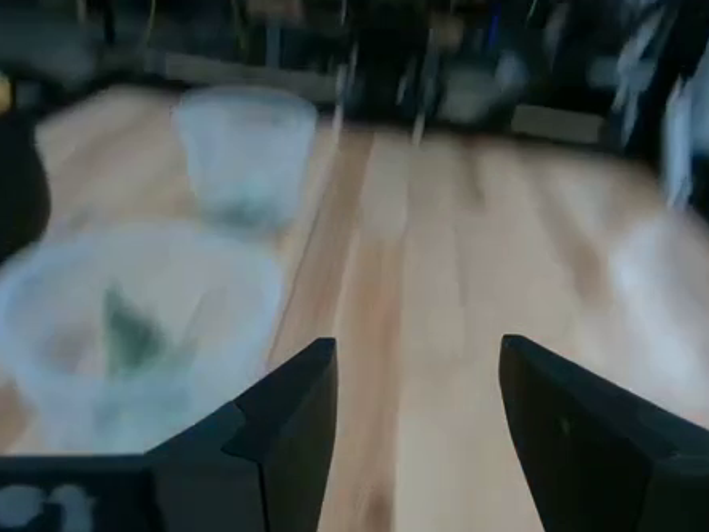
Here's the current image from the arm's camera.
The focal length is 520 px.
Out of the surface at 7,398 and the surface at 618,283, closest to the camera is the surface at 7,398.
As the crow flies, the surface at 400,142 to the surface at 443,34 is 14.6 cm.
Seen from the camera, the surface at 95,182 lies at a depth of 47.3 cm.
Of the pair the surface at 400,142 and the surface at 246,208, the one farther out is the surface at 400,142.
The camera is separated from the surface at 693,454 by 5.7 cm.
